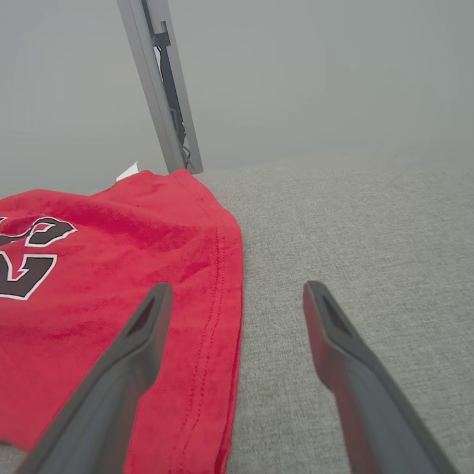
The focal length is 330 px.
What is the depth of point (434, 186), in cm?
26.8
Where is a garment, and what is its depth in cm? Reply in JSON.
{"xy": [30, 309], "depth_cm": 19.1}
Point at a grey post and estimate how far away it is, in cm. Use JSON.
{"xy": [161, 85], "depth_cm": 56.6}
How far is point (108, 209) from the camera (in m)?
0.256
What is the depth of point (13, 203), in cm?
31.9
